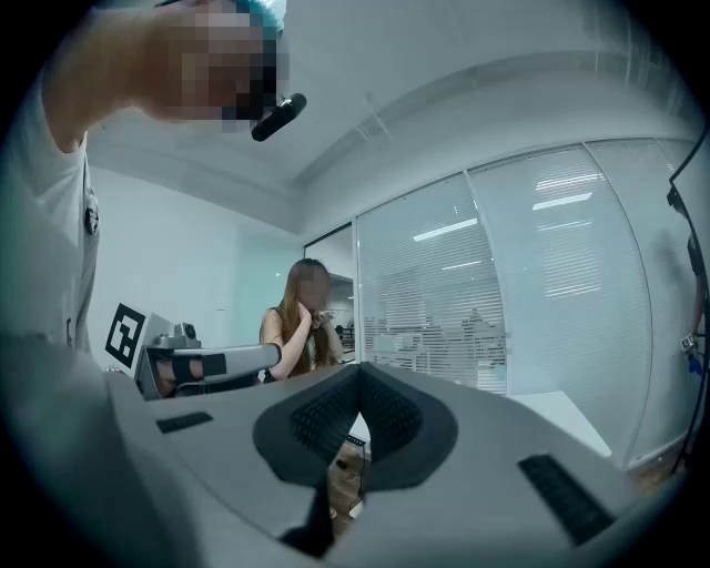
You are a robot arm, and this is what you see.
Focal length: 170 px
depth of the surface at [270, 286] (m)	1.86
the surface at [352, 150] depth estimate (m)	1.94
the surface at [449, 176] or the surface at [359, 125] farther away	surface at [359, 125]
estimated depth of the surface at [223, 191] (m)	1.59
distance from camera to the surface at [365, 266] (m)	1.51
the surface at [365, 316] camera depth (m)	1.42
